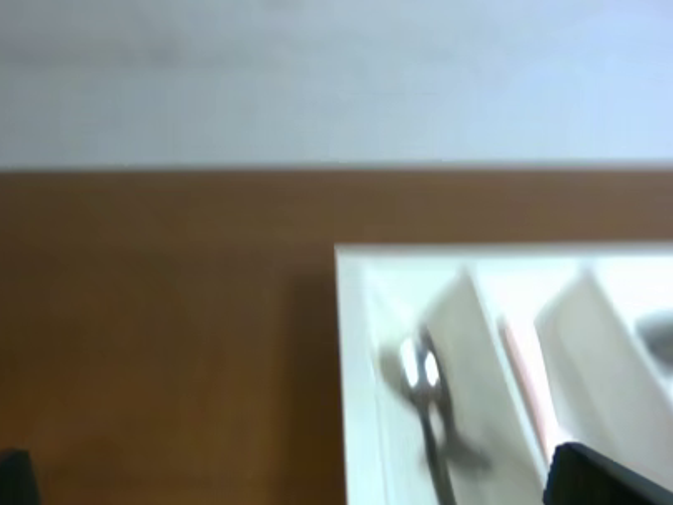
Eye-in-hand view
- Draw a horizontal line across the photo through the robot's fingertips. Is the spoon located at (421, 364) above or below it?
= above
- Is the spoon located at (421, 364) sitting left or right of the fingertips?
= right
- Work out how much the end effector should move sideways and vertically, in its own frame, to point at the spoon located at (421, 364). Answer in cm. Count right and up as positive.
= 8.2, -13.3
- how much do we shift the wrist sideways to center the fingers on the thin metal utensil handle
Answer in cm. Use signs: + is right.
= 8.1
